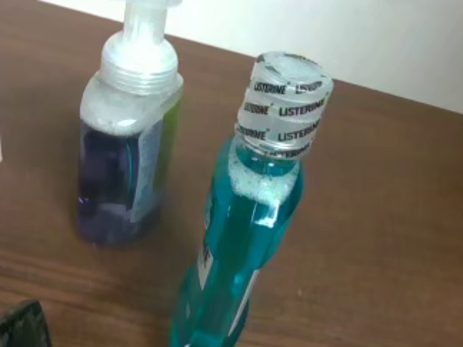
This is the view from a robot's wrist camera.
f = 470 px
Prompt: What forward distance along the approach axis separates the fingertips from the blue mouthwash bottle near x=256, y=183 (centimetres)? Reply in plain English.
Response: Approx. 9.2 centimetres.

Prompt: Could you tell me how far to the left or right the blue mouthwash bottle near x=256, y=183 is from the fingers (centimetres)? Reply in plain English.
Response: Approximately 0.6 centimetres left.

